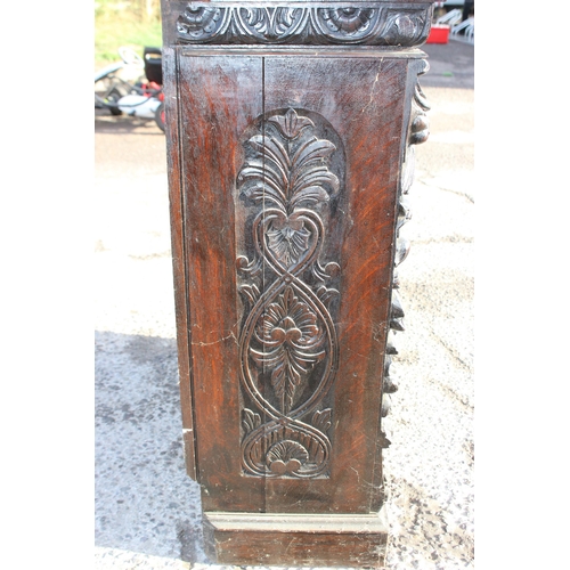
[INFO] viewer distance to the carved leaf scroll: 1.56 metres.
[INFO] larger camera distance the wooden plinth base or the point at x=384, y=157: The wooden plinth base.
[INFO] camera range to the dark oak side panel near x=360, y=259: 1.72 metres.
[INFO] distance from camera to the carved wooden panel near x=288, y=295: 1.75 metres.
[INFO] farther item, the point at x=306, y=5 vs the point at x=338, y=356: The point at x=338, y=356.
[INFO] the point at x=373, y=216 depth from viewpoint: 1.69 metres.
